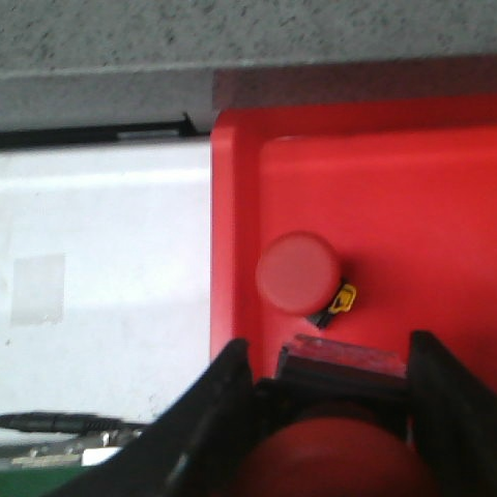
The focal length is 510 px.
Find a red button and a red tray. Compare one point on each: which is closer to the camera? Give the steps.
Red button: pixel (299, 279), depth ≈ 22.9 cm
Red tray: pixel (490, 222), depth ≈ 31.1 cm
Comparison: 22.9 < 31.1
Answer: red button
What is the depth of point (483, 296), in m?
0.299
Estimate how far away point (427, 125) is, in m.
0.316
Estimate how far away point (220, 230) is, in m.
0.286
